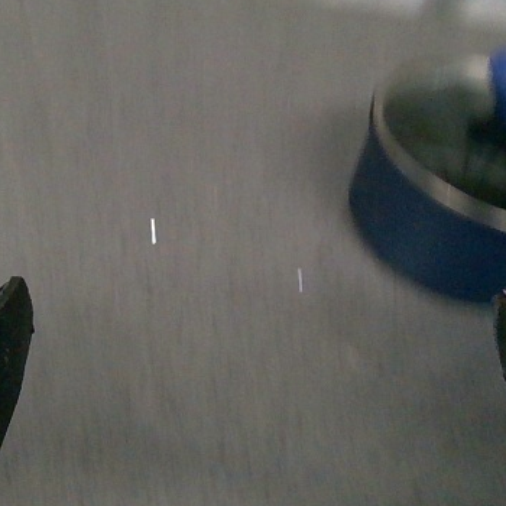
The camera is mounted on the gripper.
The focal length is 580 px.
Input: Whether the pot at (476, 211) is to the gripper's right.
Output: yes
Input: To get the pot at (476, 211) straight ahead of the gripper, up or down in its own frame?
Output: down
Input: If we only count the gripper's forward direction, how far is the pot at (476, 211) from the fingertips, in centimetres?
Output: 18.8
